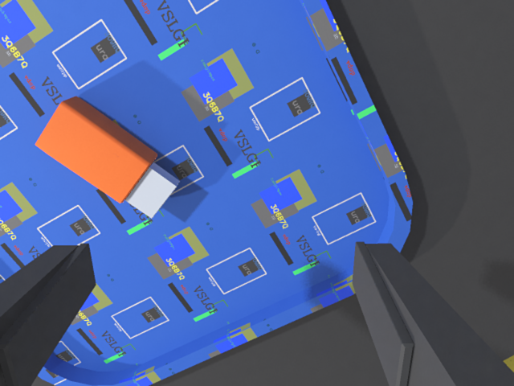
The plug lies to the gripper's left.
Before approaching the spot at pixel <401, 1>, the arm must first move 6.4 cm to the right and 6.7 cm up.
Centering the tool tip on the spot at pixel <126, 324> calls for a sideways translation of 5.9 cm to the left.
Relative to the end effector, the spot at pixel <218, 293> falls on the left.
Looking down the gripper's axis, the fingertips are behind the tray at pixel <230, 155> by 7.9 cm.
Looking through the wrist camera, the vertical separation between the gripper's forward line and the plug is 1.0 cm up.
